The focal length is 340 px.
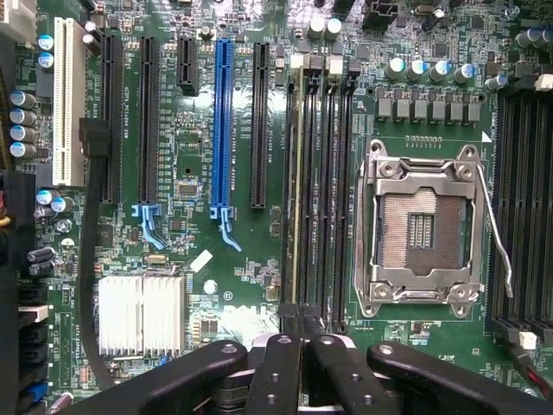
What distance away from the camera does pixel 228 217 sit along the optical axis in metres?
0.19

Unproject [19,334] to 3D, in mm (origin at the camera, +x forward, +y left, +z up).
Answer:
(184, 140, -67)

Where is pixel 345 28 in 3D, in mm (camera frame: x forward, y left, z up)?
(195, -40, 106)

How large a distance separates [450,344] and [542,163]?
0.12 metres

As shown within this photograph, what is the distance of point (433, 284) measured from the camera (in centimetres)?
19.6

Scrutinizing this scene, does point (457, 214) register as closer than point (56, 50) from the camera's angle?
No

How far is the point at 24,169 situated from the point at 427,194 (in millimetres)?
229

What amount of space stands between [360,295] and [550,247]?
0.12 meters

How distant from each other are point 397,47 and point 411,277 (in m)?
0.13

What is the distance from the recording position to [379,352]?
0.328ft

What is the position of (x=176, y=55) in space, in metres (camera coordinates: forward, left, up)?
(0.191, 0.056, 0.088)

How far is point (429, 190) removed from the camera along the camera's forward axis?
0.646 ft

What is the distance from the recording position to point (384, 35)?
196 millimetres

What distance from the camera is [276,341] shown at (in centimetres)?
11.0

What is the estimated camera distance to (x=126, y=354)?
0.19 m

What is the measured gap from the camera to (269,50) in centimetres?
18.5

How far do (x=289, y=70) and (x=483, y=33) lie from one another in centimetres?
11.8

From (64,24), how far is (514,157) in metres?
0.26

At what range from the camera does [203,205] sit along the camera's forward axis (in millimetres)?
194
